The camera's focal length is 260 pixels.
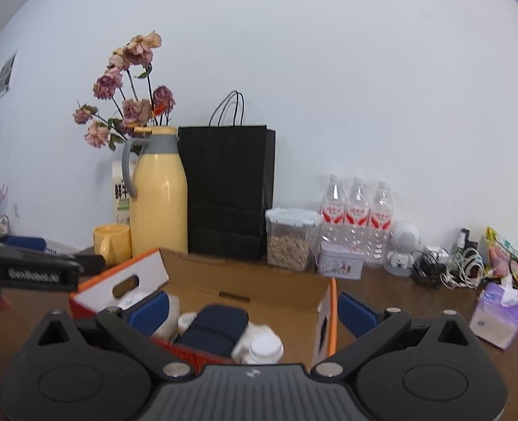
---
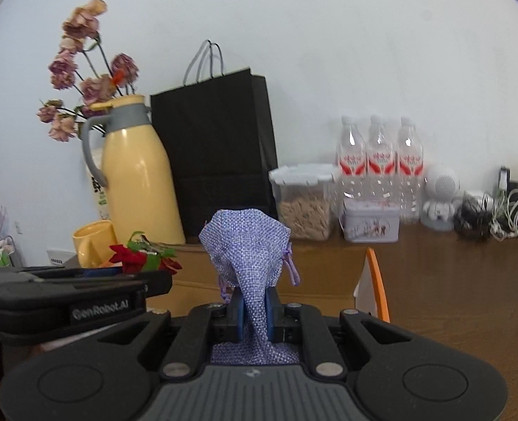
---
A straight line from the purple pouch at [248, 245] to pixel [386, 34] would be 57.3 cm long.
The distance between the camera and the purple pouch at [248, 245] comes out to 12.7 cm.
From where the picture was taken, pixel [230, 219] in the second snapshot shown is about 13.1 cm away.
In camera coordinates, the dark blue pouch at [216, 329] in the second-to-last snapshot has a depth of 29.7 cm.
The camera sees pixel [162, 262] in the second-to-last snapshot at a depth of 47.1 cm.
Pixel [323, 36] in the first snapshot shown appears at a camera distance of 60.0 cm.
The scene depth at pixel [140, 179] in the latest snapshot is 41.7 cm.
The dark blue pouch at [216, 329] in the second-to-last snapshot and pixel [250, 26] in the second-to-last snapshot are 78.9 cm apart.
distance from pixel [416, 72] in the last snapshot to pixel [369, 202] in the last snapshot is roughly 31.8 cm
